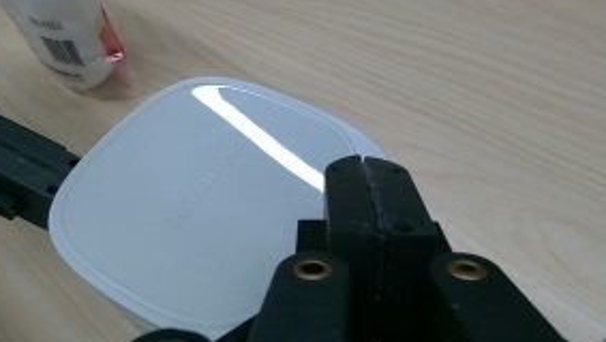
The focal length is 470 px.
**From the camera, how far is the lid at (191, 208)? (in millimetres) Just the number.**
116

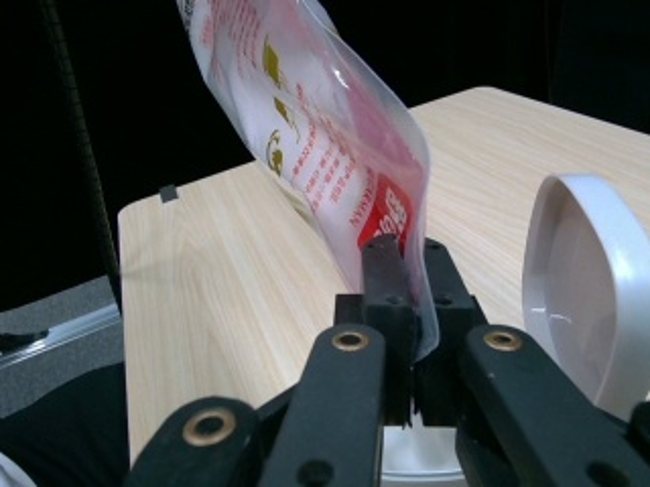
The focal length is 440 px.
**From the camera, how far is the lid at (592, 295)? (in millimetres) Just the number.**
137

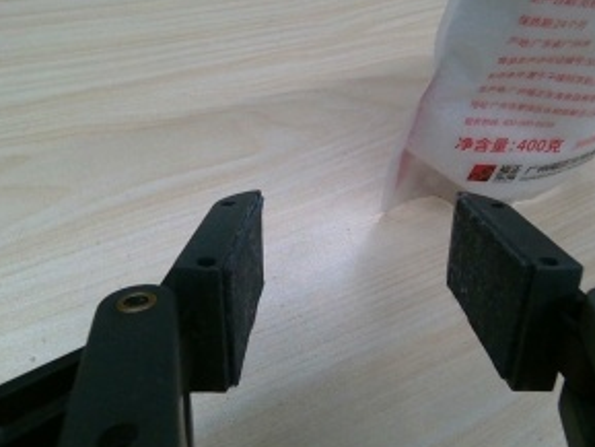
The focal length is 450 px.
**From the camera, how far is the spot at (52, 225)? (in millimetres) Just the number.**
161

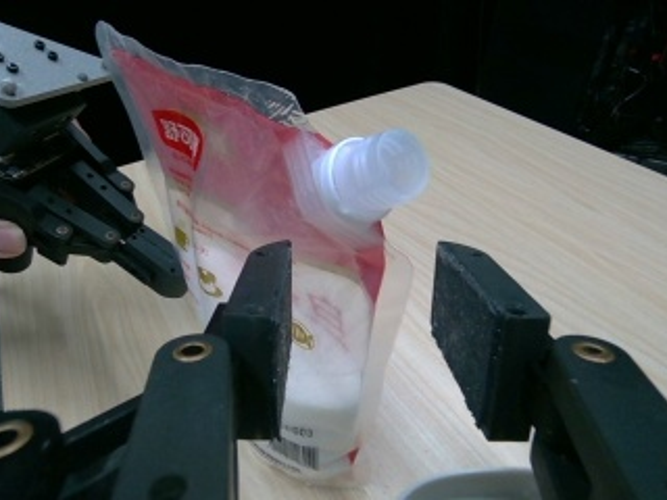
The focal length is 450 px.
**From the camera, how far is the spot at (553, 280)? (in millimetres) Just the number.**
349

